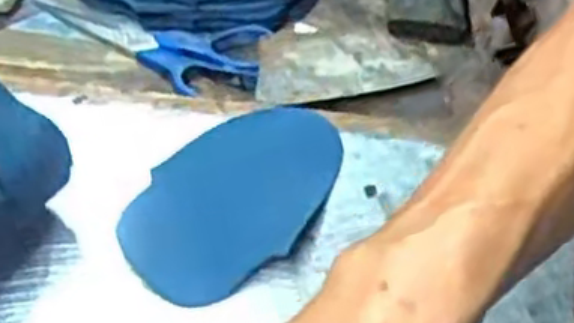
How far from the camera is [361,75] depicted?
0.590 m

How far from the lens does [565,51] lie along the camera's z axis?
0.357m

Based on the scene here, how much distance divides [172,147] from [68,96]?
7.2 centimetres

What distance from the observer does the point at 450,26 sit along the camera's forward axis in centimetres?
62.8

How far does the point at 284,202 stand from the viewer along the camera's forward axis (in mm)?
502

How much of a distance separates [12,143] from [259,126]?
0.476ft

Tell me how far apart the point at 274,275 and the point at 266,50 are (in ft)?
0.577

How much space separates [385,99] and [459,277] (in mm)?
284

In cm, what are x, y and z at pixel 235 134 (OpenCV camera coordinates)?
(-2.8, -1.5, 53.5)

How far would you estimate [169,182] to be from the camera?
512mm

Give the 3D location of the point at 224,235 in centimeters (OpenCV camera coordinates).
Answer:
(-3.1, 3.7, 48.9)

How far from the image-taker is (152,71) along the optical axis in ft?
1.983

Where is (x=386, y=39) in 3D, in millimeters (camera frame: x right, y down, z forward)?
(65, -79, 619)

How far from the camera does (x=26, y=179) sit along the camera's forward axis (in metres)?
0.449

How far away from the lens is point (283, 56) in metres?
0.596

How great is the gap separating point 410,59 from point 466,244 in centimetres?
30.5

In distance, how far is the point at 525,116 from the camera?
0.346 m
